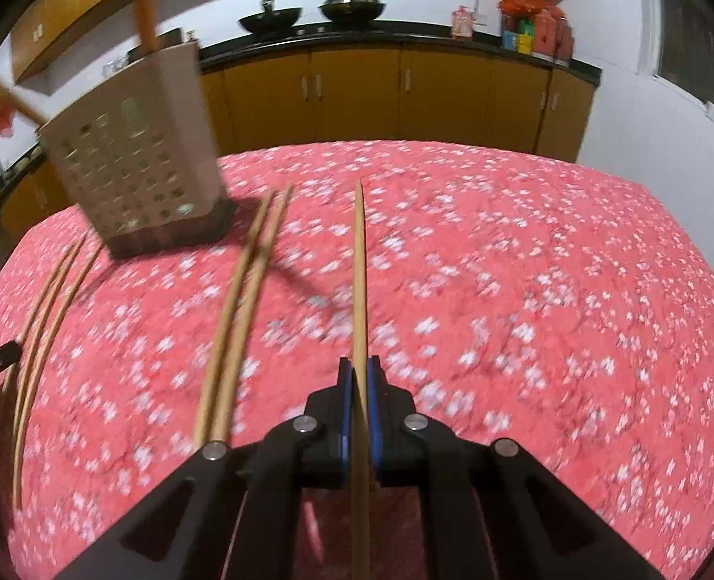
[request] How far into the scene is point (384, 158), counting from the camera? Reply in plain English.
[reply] Somewhere near 27.5 centimeters.
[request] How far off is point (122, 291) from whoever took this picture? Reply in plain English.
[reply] Estimated at 16.9 centimeters.
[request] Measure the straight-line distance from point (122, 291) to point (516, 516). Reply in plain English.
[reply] I'd say 25.3 centimeters.
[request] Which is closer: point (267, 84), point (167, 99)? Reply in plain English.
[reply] Point (167, 99), it seems.
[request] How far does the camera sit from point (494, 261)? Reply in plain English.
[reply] Close to 17.6 centimeters.
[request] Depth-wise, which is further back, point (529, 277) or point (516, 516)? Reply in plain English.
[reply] Point (529, 277) is the more distant one.
